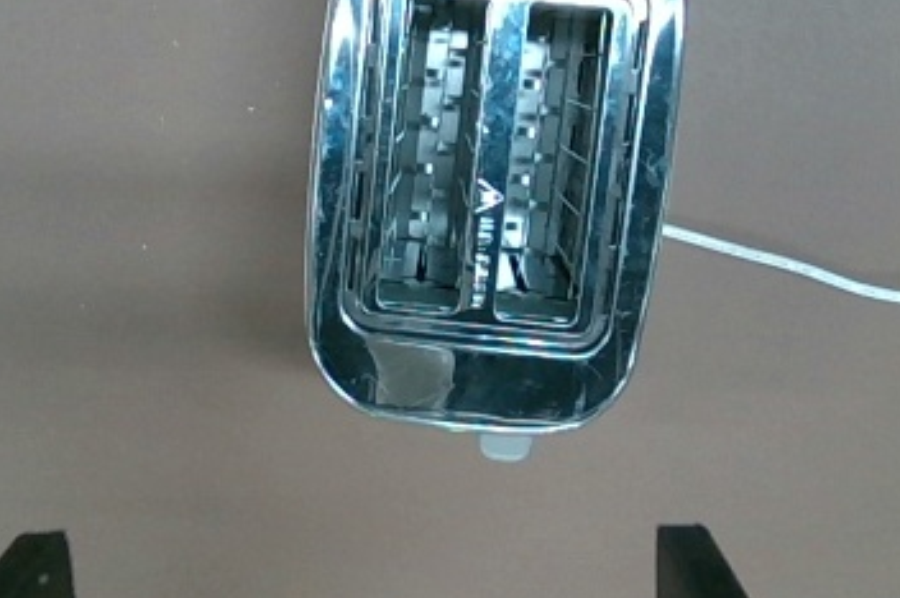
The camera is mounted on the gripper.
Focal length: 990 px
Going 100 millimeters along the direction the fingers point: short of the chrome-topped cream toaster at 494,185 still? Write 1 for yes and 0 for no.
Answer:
1
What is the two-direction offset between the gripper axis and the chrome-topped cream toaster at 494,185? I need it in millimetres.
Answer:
right: 41 millimeters; up: 28 millimeters
